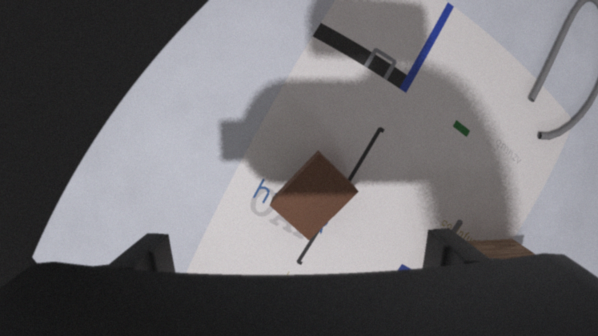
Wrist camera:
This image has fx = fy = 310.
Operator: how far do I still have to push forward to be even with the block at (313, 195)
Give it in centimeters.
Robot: The block at (313, 195) is 11.6 cm ahead.
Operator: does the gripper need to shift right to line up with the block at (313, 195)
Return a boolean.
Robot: true
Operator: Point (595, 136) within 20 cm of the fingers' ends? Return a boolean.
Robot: false
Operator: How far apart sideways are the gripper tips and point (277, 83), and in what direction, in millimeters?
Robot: It's 15 mm left.
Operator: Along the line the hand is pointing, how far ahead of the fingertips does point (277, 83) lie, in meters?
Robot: About 0.143 m along the axis.
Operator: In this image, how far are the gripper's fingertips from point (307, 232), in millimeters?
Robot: My estimate: 122 mm.
